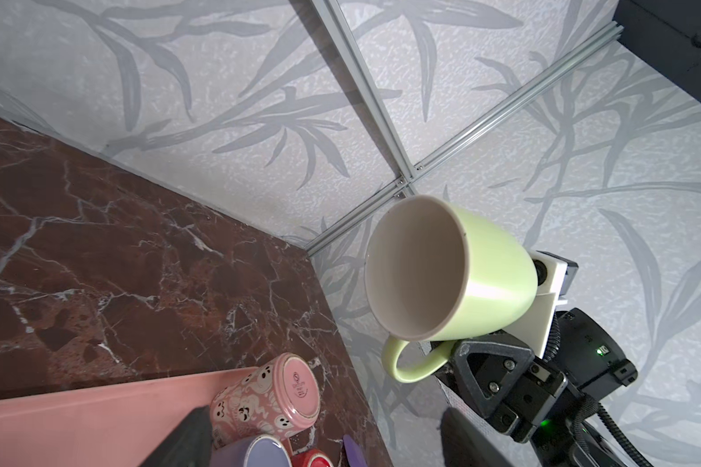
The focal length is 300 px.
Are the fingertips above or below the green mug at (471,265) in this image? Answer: below
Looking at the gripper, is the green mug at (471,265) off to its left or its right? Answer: right
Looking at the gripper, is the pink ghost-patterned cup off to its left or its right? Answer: left
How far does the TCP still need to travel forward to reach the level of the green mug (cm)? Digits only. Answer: 6.9
